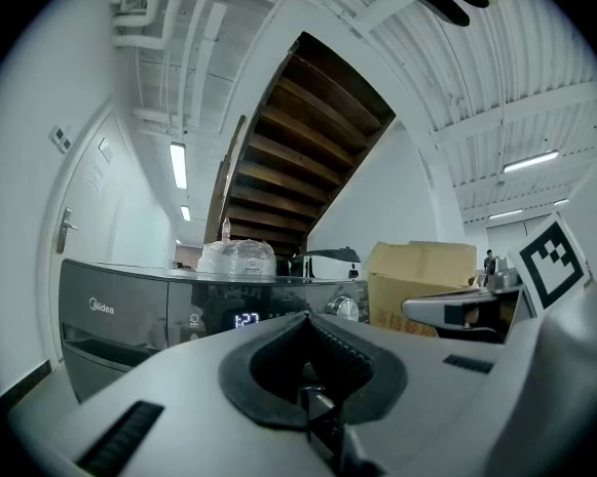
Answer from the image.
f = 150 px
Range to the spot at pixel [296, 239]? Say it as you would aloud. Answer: two hundred forty-three centimetres
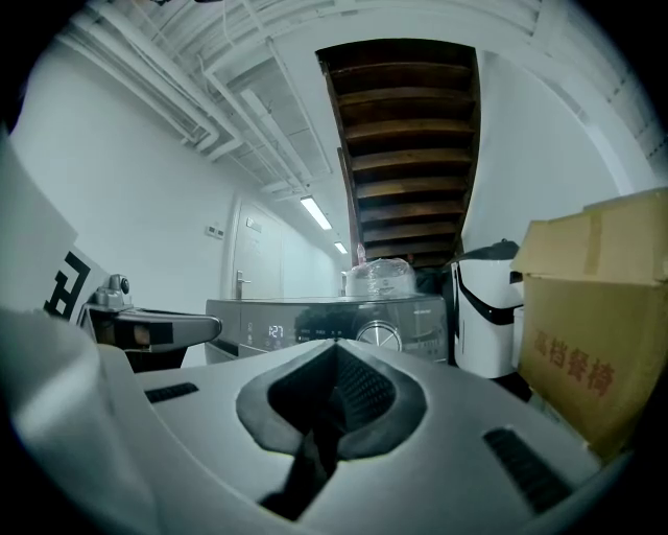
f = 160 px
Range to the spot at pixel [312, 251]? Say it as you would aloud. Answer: three hundred seventy-five centimetres
